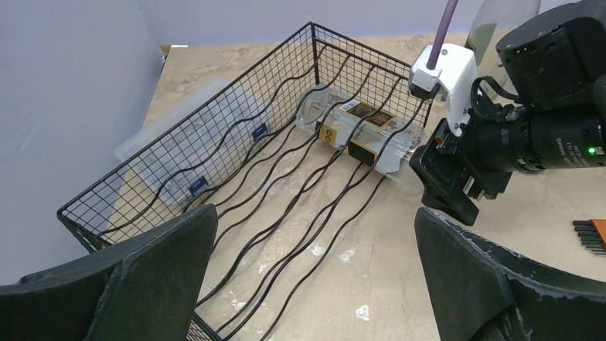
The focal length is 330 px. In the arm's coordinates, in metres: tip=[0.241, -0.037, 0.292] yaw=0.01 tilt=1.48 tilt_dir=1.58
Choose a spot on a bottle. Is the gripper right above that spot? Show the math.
Bottle: at (512, 1)
Spot straight below the gripper: (333, 329)
Error right in the picture ≈ 0.242 m
Error up in the picture ≈ 0.354 m
Picture right, in the arm's axes = (cos(yaw), sin(yaw)) = (cos(0.01), sin(0.01)) = (1.000, 0.010)
Picture up, in the arm's axes = (-sin(yaw), cos(yaw)) = (-0.010, 1.000)
Move = error right × picture right + error up × picture up = 0.242 × (1.000, 0.010) + 0.354 × (-0.010, 1.000) = (0.238, 0.356) m
Target = tip + move = (0.241, -0.037) + (0.238, 0.356) = (0.479, 0.319) m
Distance to move = √(0.238² + 0.356²) = 0.428 m
Lined up (within 0.02 m)? 0.428 ≥ 0.02, so no
